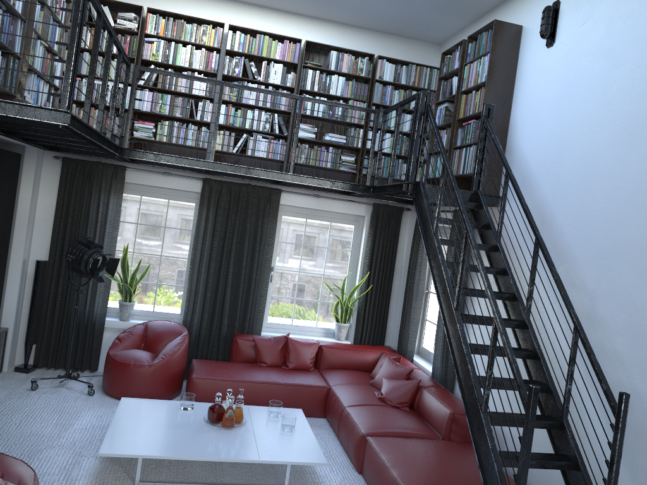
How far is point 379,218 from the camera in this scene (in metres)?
6.99

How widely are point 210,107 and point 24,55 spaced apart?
220 centimetres

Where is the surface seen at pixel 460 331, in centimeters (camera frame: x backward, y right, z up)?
(-383, 94, -76)

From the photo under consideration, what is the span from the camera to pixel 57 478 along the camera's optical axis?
398 cm

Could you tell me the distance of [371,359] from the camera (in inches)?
263

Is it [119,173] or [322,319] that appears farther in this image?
[322,319]

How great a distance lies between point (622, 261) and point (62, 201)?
553cm

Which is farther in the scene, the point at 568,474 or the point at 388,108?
the point at 388,108

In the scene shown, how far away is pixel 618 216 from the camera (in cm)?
372

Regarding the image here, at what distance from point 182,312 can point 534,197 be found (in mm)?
4239

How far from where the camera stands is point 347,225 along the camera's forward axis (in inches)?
283

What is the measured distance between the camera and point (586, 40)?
4.31 metres

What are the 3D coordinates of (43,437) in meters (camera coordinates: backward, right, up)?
(-4.59, -2.30, -1.78)

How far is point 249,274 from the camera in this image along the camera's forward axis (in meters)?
6.68

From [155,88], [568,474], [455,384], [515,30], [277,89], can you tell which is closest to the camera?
[568,474]

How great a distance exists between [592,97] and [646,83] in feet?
1.71

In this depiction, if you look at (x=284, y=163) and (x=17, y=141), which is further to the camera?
(x=284, y=163)

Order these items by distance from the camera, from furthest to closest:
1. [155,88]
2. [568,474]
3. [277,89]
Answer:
[277,89] > [155,88] > [568,474]

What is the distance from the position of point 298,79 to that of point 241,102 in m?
0.78

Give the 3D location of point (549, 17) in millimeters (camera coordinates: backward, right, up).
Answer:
(-4713, 1901, 1702)

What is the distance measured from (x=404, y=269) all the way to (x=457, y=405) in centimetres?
246

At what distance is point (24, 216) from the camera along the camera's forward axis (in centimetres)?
602

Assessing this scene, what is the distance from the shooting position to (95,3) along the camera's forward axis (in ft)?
12.4
